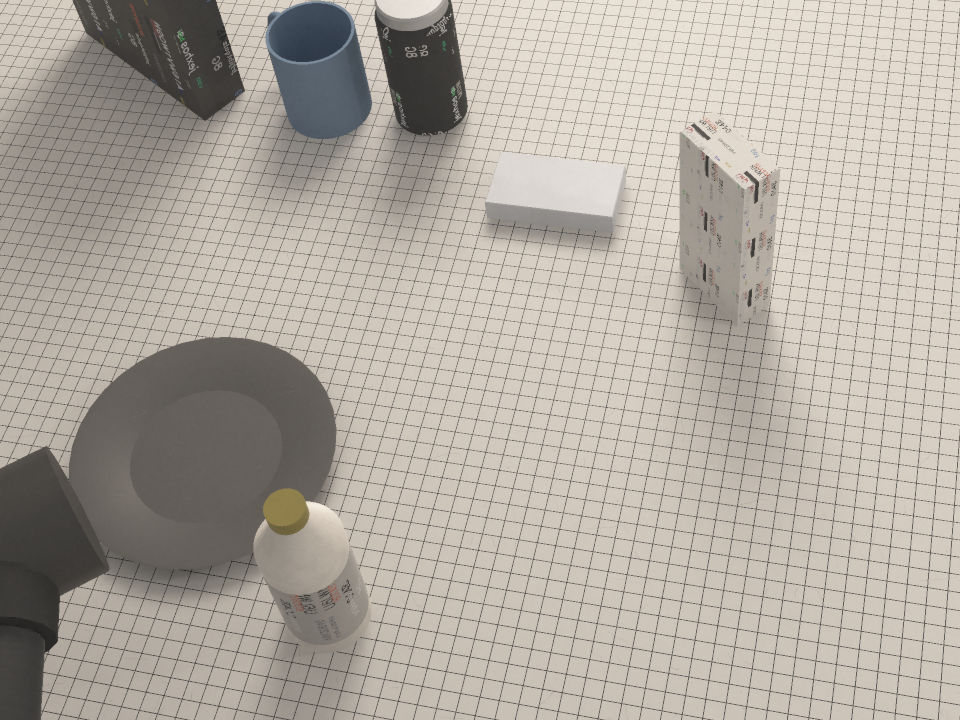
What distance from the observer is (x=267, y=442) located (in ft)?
4.26

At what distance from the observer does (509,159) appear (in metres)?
1.43

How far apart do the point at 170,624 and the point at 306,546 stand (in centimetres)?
19.7

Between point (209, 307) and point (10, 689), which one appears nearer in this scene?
point (10, 689)

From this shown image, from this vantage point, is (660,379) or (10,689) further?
(660,379)

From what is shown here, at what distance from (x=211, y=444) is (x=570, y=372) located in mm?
310

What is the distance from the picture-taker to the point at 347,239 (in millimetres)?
1424

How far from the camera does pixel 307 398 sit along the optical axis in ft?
4.30

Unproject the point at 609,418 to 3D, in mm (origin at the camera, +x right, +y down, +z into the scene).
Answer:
(108, 49, 1282)

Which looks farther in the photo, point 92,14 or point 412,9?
point 92,14

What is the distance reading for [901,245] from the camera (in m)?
1.35

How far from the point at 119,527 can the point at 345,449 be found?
0.19 meters

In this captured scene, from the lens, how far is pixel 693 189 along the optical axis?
49.36 inches

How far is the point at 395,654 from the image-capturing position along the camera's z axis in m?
1.18

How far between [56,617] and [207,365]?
0.36 meters

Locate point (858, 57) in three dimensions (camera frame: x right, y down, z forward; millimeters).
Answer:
(365, -291, 1487)

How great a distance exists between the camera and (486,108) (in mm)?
1500
